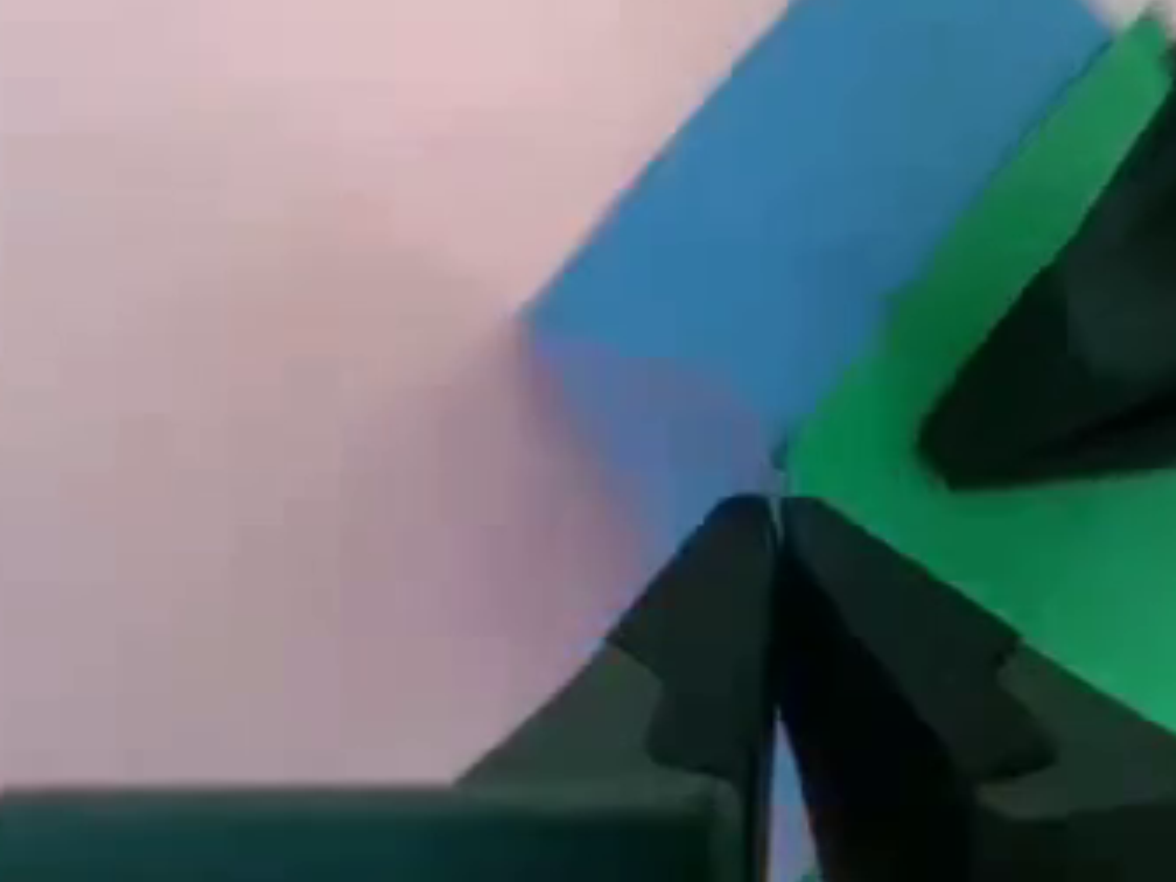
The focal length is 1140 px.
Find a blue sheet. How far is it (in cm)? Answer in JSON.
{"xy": [789, 267], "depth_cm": 19.8}
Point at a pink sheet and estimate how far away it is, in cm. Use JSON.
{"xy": [12, 162], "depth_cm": 14.5}
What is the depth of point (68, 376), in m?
0.14
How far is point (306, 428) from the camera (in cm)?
15.8
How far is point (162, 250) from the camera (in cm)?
15.2
